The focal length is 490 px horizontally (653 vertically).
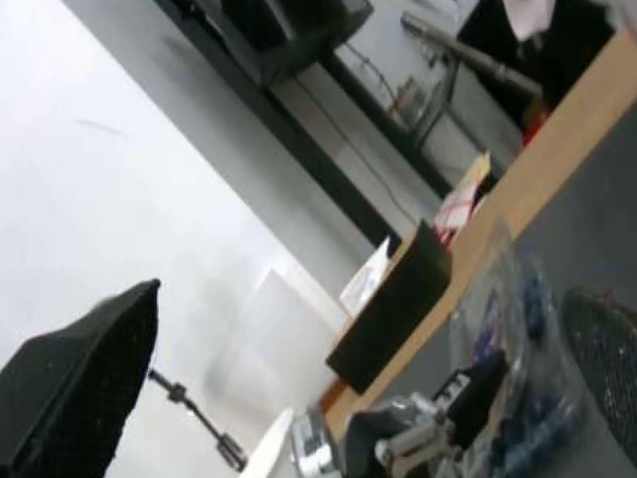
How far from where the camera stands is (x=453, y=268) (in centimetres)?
76.7

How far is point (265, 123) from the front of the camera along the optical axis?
1.048 m

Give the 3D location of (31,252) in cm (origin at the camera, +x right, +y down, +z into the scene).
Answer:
(-70.1, 2.5, 117.9)

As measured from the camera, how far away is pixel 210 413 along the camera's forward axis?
1.152 metres

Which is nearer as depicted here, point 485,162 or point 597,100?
point 597,100

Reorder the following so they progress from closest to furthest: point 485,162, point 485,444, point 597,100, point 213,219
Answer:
1. point 485,444
2. point 597,100
3. point 213,219
4. point 485,162

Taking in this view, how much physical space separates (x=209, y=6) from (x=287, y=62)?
0.211 metres

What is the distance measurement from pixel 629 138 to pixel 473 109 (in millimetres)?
1780

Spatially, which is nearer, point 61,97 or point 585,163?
point 585,163

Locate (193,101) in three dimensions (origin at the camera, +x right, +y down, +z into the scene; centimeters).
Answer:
(-26.5, -21.8, 104.2)

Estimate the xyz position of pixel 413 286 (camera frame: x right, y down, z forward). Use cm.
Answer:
(14.7, 5.6, 74.9)

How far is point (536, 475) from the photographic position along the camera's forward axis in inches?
12.97

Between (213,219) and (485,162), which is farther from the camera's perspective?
(485,162)

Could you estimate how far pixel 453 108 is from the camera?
1.849 metres

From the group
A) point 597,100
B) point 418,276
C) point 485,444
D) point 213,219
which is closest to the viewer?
point 485,444

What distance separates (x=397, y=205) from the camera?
1.363 m

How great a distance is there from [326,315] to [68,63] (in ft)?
2.150

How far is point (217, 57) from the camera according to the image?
1034 mm

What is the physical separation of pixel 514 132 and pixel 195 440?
1982 mm

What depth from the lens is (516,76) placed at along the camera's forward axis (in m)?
2.519

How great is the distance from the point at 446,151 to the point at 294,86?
29.11 inches

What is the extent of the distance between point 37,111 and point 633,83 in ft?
3.589

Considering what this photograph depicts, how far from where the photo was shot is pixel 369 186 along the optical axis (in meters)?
1.318
